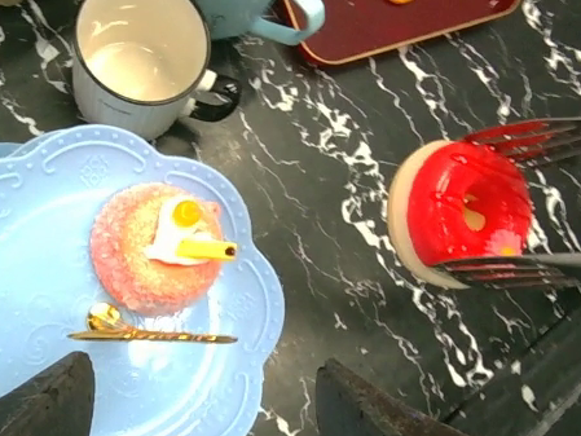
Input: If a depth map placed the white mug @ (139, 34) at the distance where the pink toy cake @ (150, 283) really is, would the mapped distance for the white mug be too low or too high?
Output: too low
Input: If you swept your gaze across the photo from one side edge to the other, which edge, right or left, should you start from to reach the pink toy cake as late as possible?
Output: right
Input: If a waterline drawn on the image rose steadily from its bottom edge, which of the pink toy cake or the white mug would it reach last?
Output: the white mug
